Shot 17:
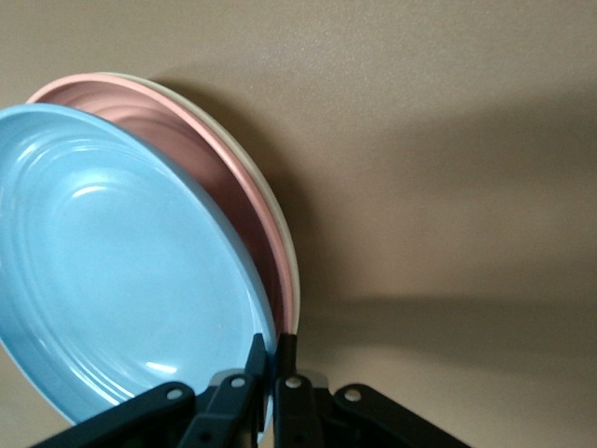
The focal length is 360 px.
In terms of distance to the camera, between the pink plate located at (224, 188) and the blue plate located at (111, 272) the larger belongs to the blue plate.
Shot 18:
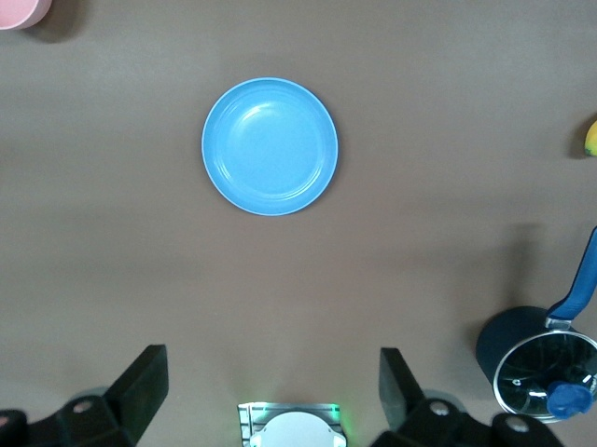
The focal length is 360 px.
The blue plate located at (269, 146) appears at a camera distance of 53.9 centimetres.
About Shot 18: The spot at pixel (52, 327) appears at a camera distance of 65.3 centimetres.
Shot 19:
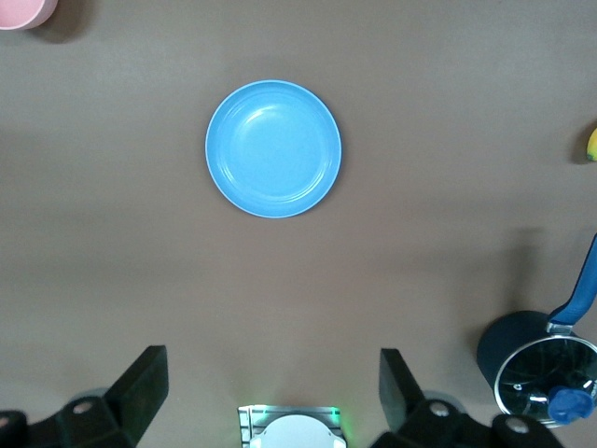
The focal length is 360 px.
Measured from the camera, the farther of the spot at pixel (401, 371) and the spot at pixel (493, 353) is the spot at pixel (493, 353).
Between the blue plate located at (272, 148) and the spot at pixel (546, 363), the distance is 52.6 centimetres.
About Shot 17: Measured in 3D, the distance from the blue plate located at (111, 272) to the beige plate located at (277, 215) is 11.6 centimetres.
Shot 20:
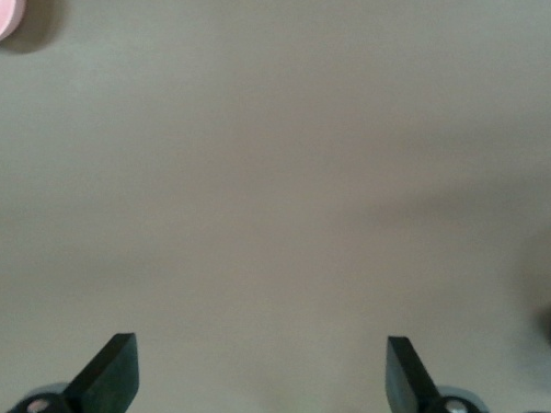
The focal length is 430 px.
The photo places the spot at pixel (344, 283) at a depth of 60.9 centimetres.
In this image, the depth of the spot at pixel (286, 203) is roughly 57.4 centimetres.
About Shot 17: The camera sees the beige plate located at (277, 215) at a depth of 15.4 centimetres.
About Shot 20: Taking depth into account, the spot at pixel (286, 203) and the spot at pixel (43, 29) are 37.3 centimetres apart.
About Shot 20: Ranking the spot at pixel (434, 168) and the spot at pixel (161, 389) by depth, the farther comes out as the spot at pixel (161, 389).
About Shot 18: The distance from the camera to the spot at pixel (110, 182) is 57.1 centimetres.
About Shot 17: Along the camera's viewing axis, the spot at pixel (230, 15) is 16.4 centimetres out.
